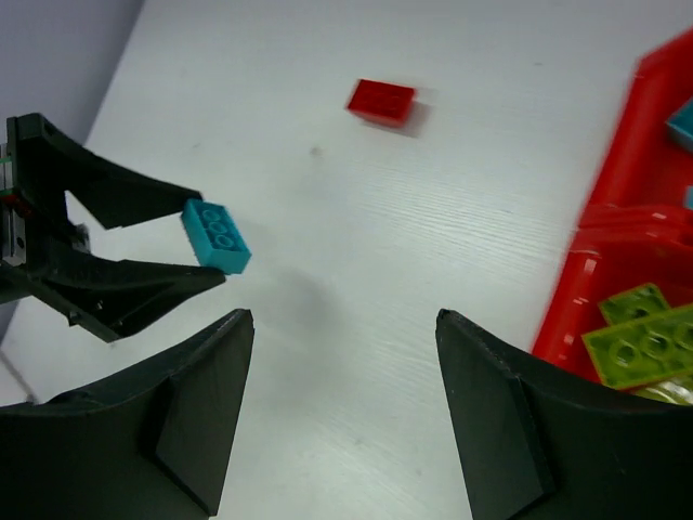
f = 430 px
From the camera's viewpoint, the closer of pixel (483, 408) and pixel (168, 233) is pixel (483, 408).
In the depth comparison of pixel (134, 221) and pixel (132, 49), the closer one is pixel (134, 221).
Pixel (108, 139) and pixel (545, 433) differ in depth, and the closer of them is pixel (545, 433).
